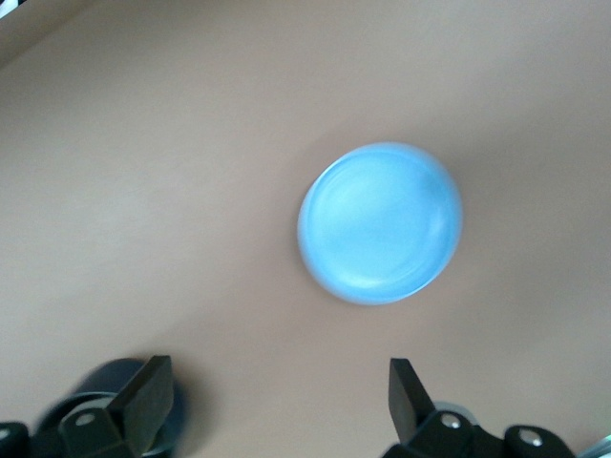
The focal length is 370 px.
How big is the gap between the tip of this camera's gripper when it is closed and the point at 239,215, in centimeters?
33.2

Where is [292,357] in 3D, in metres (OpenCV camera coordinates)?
(-0.021, 0.177, 0.513)

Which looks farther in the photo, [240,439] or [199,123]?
[240,439]

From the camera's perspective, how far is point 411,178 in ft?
1.526

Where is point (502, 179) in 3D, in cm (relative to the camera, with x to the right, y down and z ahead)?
(25.5, -6.6, 48.0)

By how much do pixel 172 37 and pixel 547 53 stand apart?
1.511ft

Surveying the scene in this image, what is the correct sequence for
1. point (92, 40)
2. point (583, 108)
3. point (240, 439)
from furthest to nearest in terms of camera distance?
point (240, 439) → point (583, 108) → point (92, 40)

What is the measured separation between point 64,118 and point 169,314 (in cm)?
27.8

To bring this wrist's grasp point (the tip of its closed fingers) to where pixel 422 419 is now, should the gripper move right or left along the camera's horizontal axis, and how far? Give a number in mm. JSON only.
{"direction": "right", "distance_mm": 45}

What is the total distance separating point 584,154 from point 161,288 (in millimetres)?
584

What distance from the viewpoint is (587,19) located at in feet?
1.478

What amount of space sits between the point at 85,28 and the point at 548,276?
0.670m

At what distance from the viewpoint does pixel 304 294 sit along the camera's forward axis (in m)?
0.498

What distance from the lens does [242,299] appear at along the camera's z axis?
496 millimetres

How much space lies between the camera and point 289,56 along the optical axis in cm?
44.6

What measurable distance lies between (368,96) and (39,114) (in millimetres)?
403

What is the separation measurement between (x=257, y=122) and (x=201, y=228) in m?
0.152

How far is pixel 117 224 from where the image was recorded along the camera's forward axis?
1.553 feet

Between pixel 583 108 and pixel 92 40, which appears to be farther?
pixel 583 108

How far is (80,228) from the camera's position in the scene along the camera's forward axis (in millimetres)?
472

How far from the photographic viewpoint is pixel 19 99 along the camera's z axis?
0.442m

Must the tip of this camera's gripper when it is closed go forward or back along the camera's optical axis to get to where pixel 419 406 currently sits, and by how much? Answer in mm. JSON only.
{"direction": "back", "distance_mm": 50}

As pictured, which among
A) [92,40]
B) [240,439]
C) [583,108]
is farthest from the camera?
[240,439]

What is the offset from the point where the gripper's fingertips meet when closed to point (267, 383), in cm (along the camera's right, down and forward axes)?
(-4.6, 15.5, 35.5)

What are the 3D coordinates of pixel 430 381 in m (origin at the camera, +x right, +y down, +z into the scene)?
(0.175, 0.216, 0.526)

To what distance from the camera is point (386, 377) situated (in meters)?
0.523

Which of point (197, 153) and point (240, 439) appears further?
point (240, 439)
